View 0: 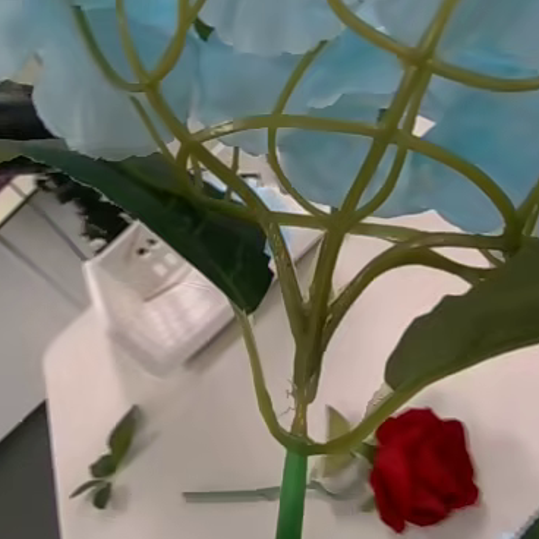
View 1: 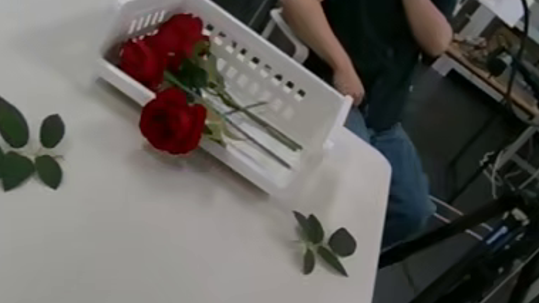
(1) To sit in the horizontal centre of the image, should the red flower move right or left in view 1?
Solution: right
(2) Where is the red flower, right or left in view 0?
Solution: right
